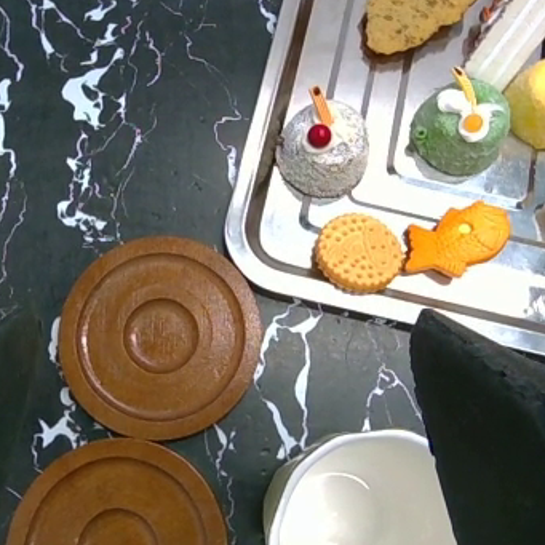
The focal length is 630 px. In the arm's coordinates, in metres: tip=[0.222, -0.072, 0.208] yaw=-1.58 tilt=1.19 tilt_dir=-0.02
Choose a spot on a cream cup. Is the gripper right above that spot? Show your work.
Cream cup: pixel (360, 537)
Going straight down, the gripper lands at: (218, 391)
Gap right in the image ≈ 0.070 m
Gap up in the image ≈ -0.069 m
Image right, in the arm's axes = (cos(yaw), sin(yaw)) = (cos(-1.58), sin(-1.58)) = (-0.009, -1.000)
Image up, in the arm's axes = (-sin(yaw), cos(yaw)) = (1.000, -0.009)
Move = gap right * image right + gap up * image up = 0.070 * (-0.009, -1.000) + (-0.069) * (1.000, -0.009) = (-0.070, -0.069) m
New position = tip + move = (0.222, -0.072) + (-0.070, -0.069) = (0.152, -0.141) m
Distance to move = sqrt((-0.070)^2 + (-0.069)^2) = 0.098 m
Lined up (within 0.02 m)? 0.098 >= 0.02, so no
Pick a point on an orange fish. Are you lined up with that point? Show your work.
Orange fish: pixel (470, 237)
Going straight down, the gripper lands at: (218, 391)
Gap right in the image ≈ 0.138 m
Gap up in the image ≈ 0.083 m
Image right, in the arm's axes = (cos(yaw), sin(yaw)) = (cos(-1.58), sin(-1.58)) = (-0.009, -1.000)
Image up, in the arm's axes = (-sin(yaw), cos(yaw)) = (1.000, -0.009)
Move = gap right * image right + gap up * image up = 0.138 * (-0.009, -1.000) + 0.083 * (1.000, -0.009) = (0.082, -0.139) m
New position = tip + move = (0.222, -0.072) + (0.082, -0.139) = (0.304, -0.211) m
Distance to move = sqrt(0.082^2 + (-0.139)^2) = 0.161 m
Lined up (within 0.02 m)? 0.161 >= 0.02, so no
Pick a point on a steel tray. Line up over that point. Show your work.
Steel tray: pixel (534, 301)
Going straight down, the gripper lands at: (218, 391)
Gap right in the image ≈ 0.179 m
Gap up in the image ≈ 0.052 m
Image right, in the arm's axes = (cos(yaw), sin(yaw)) = (cos(-1.58), sin(-1.58)) = (-0.009, -1.000)
Image up, in the arm's axes = (-sin(yaw), cos(yaw)) = (1.000, -0.009)
Move = gap right * image right + gap up * image up = 0.179 * (-0.009, -1.000) + 0.052 * (1.000, -0.009) = (0.050, -0.179) m
New position = tip + move = (0.222, -0.072) + (0.050, -0.179) = (0.272, -0.251) m
Distance to move = sqrt(0.050^2 + (-0.179)^2) = 0.186 m
Lined up to begin with (within 0.02 m)? 0.186 >= 0.02, so no
